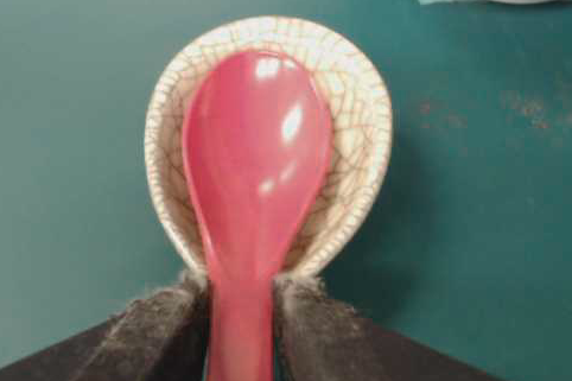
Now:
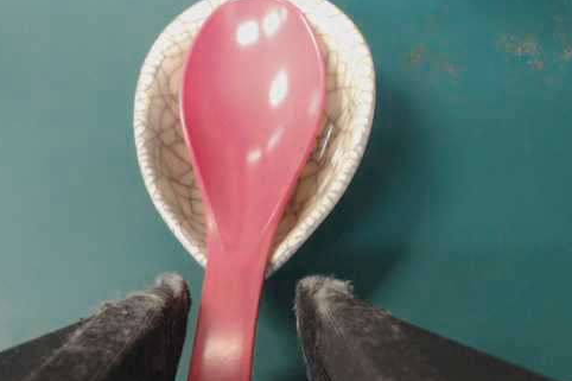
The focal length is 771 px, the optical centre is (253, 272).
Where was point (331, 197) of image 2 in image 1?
[346, 231]
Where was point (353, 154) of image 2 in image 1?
[368, 191]
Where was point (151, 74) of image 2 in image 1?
[165, 93]
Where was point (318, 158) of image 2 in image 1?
[328, 194]
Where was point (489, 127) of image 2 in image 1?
[494, 181]
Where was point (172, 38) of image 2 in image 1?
[189, 60]
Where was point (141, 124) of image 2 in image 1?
[153, 141]
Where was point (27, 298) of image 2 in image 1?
[13, 312]
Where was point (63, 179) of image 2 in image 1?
[60, 193]
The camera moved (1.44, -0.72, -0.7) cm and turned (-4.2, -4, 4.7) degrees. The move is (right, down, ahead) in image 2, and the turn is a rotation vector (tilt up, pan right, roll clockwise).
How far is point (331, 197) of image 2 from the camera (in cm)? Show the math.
In image 1: (346, 231)
Lens distortion: small
Without the rotation = (346, 231) rotated by (4.2, 4, -4.7) degrees = (396, 163)
Shift in x = 396 - 331 = 65 px
Pixels from centre = 396 - 253 = 143 px
Depth = (focal length * move right - pixels from centre * move ahead) / shift = (771 * 1.44 - 143 * (-0.7)) / 65 = (1110.24 - (-100.1)) / 65 = 1210.34 / 65 = 18.6 cm
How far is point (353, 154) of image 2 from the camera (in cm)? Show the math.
In image 1: (368, 191)
Lens distortion: small
Without the rotation = (368, 191) rotated by (4.2, 4, -4.7) degrees = (416, 120)
Shift in x = 416 - 353 = 63 px
Pixels from centre = 416 - 253 = 163 px
Depth = (focal length * move right - pixels from centre * move ahead) / shift = (771 * 1.44 - 163 * (-0.7)) / 63 = (1110.24 - (-114.1)) / 63 = 1224.34 / 63 = 19.4 cm
